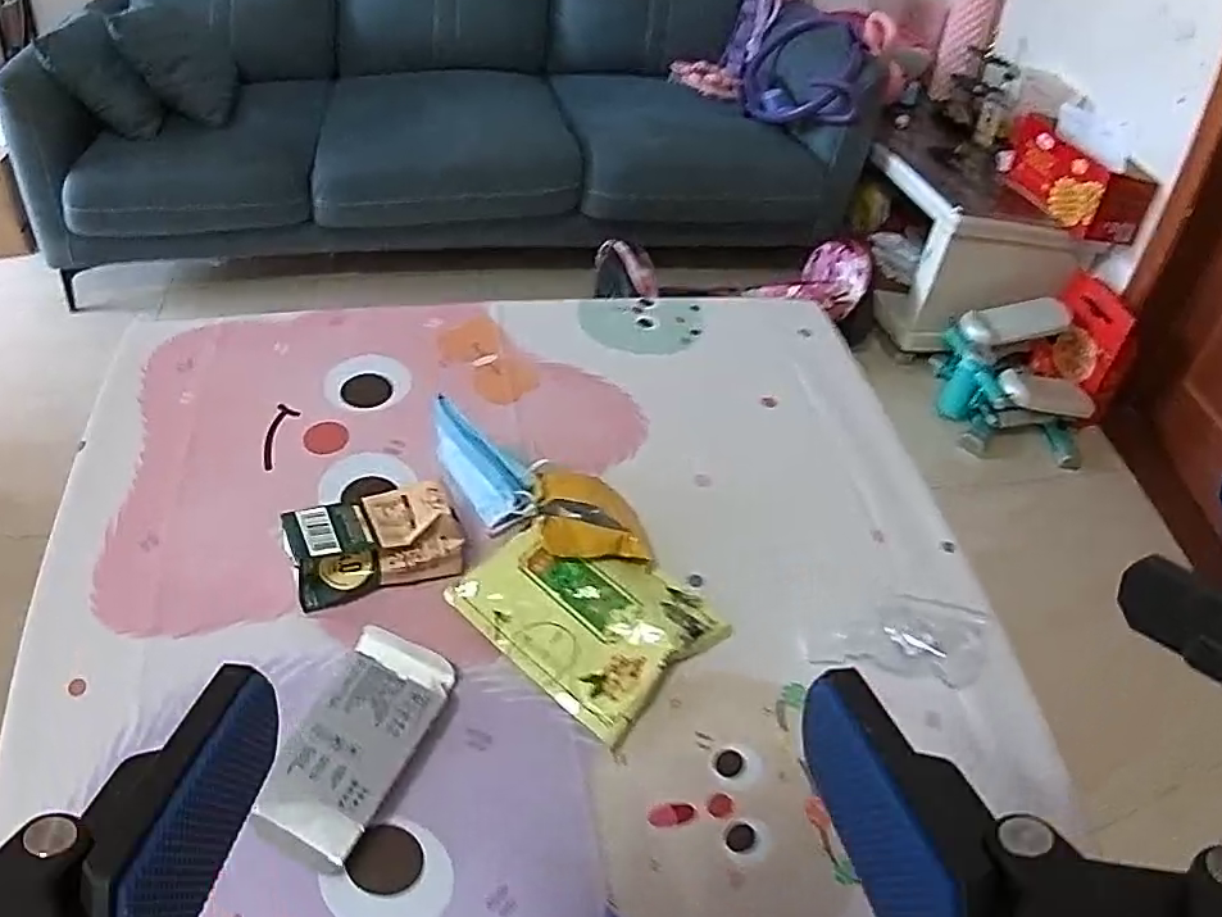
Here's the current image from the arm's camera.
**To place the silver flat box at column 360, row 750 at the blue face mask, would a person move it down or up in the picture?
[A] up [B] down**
A

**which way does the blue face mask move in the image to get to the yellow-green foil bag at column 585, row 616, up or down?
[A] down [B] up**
A

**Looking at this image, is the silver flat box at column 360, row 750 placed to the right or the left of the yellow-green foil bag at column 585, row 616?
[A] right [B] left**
B

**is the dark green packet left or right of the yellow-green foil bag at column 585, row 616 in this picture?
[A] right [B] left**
B

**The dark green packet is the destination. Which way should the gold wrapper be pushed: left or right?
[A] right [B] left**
B

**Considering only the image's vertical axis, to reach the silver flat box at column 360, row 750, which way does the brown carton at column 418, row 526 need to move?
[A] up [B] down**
B

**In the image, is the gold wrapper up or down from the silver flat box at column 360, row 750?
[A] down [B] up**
B

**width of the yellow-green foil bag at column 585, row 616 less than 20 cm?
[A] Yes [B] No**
A

